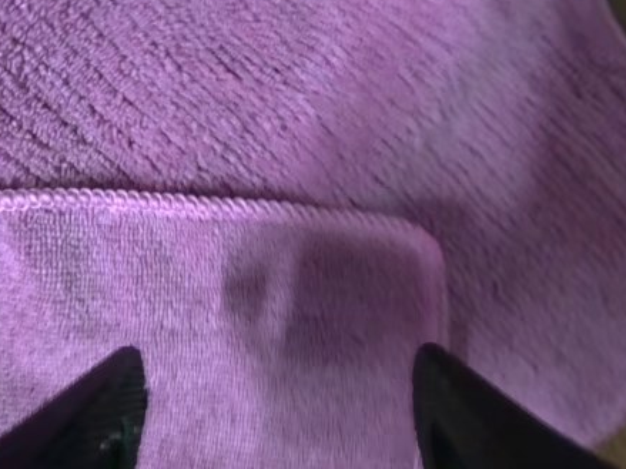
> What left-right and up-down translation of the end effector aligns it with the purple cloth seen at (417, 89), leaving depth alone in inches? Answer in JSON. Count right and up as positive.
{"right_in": 1.5, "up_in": 2.0}
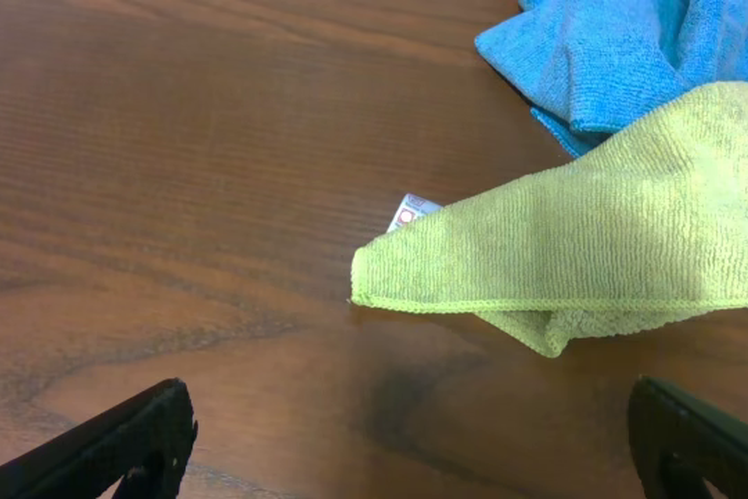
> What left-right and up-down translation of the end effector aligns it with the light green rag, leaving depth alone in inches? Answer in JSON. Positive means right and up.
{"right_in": 4.3, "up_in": 0.3}
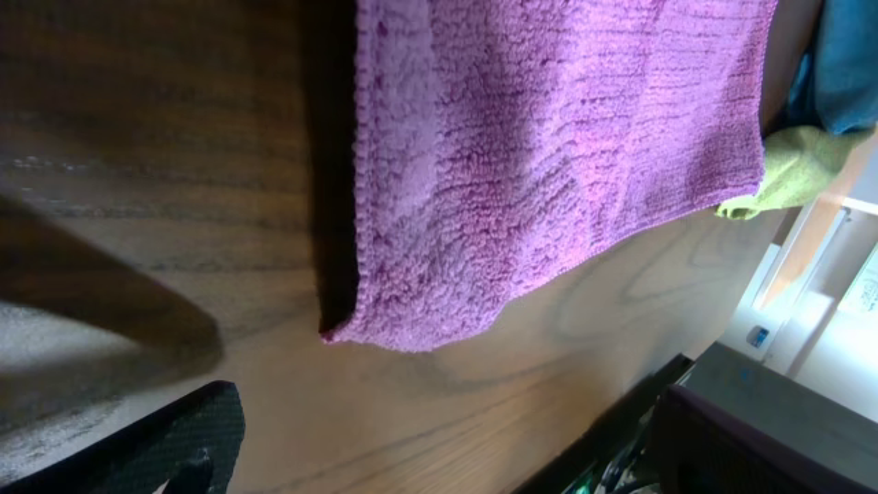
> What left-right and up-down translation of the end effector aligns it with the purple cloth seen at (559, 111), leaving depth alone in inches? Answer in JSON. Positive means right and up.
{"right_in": 1.5, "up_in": 1.9}
